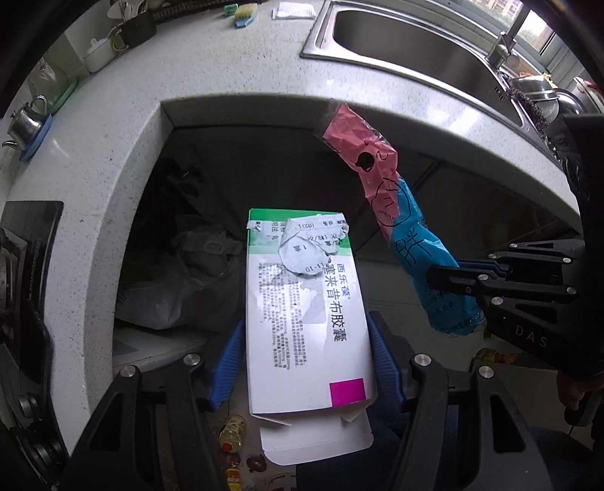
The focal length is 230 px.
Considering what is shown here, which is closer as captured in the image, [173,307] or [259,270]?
[259,270]

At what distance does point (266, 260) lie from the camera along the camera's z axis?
0.11m

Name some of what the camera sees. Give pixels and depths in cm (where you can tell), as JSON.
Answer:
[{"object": "grey bag", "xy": [181, 287], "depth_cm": 54.9}, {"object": "steel sink", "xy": [415, 42]}, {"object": "speckled countertop", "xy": [113, 144]}, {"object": "stove", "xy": [19, 264]}]

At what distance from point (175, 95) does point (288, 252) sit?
0.26 m

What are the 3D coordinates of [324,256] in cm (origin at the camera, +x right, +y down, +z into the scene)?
(1.0, 0.1, 11.6)

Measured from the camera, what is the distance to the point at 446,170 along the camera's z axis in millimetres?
276

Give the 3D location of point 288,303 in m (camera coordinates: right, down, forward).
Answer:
(-0.007, 0.022, 0.104)

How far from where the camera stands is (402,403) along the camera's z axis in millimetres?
60

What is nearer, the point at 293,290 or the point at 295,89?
the point at 293,290

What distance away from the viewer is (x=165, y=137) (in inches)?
9.07

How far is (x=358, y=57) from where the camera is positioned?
21.4 cm

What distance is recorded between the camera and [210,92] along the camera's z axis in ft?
0.66

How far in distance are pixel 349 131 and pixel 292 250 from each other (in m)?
0.10

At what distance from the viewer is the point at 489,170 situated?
23.7 centimetres

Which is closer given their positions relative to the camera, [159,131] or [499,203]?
[159,131]

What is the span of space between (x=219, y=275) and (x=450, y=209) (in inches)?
27.31

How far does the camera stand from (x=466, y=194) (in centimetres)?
32.3

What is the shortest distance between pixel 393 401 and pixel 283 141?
304 mm
